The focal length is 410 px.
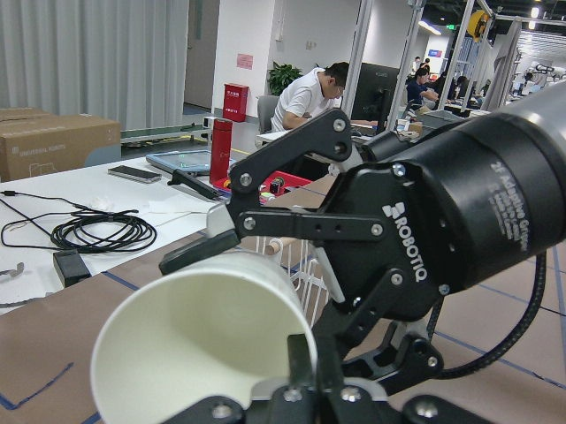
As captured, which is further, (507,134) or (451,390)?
(451,390)

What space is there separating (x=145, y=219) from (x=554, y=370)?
0.945 m

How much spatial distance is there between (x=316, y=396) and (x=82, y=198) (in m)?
1.200

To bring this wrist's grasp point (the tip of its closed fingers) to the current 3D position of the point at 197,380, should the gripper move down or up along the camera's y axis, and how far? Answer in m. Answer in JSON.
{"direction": "down", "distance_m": 0.023}

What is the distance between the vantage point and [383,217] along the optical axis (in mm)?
191

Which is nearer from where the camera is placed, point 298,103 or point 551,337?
point 551,337

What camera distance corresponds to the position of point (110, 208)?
1123 millimetres

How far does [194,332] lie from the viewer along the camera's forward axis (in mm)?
207

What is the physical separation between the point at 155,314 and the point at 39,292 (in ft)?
2.279

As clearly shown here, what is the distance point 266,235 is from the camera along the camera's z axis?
0.596ft

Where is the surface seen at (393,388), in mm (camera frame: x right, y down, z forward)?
(54, 86, 202)

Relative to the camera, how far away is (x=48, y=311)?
59.3 cm

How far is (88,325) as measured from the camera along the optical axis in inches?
22.82

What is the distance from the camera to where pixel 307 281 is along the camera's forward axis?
74.4cm

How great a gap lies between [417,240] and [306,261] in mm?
591

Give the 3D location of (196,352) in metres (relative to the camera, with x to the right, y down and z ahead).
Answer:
(-0.044, 0.069, 0.205)

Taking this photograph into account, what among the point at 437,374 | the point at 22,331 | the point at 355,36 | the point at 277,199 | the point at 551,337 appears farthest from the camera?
the point at 355,36

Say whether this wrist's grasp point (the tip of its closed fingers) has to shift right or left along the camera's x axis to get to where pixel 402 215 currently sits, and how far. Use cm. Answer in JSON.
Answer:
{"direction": "right", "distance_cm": 4.3}

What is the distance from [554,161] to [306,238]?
0.114 m

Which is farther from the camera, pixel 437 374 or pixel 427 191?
pixel 437 374

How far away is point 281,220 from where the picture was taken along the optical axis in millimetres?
181

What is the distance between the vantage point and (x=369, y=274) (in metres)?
0.194

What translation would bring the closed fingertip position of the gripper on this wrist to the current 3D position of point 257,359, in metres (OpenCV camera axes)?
(-0.027, 0.018, 0.052)

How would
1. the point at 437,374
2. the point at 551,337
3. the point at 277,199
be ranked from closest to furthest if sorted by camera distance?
the point at 437,374 < the point at 551,337 < the point at 277,199

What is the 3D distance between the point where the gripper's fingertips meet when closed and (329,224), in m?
0.057

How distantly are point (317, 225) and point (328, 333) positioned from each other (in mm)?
55

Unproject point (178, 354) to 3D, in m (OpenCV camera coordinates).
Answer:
(-0.051, 0.067, 0.196)
